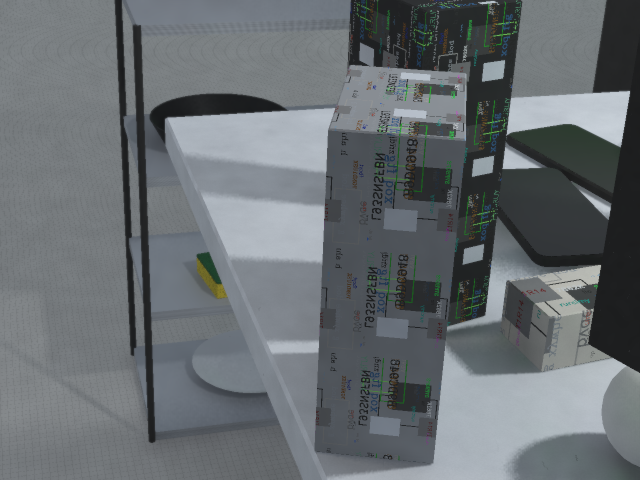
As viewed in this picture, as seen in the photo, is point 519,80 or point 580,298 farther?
point 519,80

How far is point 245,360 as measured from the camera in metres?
2.17

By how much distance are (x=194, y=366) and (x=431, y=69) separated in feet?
5.19

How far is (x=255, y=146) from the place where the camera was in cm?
93.9

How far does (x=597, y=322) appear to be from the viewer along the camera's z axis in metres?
0.43

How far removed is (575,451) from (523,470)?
0.03 m

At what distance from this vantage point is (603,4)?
5015 millimetres

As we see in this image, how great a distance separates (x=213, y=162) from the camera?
0.90 meters

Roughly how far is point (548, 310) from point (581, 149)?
34.6 centimetres

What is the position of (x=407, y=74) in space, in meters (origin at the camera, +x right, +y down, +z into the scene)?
(0.044, -0.084, 0.558)

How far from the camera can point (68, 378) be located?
2128 millimetres

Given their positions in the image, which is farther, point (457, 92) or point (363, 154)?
point (457, 92)

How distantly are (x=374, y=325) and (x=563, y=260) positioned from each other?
27.1cm

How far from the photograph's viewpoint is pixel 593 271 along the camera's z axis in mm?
672

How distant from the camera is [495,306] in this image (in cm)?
70.3

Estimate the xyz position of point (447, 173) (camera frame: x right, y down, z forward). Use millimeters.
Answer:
(56, -29, 485)

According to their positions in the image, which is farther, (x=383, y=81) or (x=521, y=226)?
(x=521, y=226)
